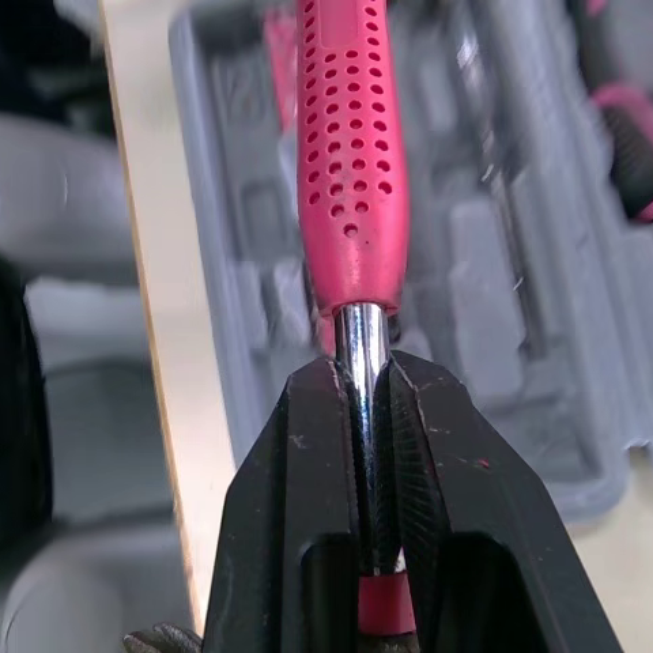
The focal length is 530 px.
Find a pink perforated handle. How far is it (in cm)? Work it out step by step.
Pixel: (351, 157)
Edges: (299, 158), (401, 152)
Apparent span = sqrt((401 - 299)^2 + (158 - 152)^2) = 102 px
Actual span ≈ 2.0 cm
Depth = focal length * actual span / apparent span = 530 * 2.0 / 102 = 10.4 cm
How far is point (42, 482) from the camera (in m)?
0.31
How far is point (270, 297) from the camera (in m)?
0.19
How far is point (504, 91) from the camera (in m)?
0.18
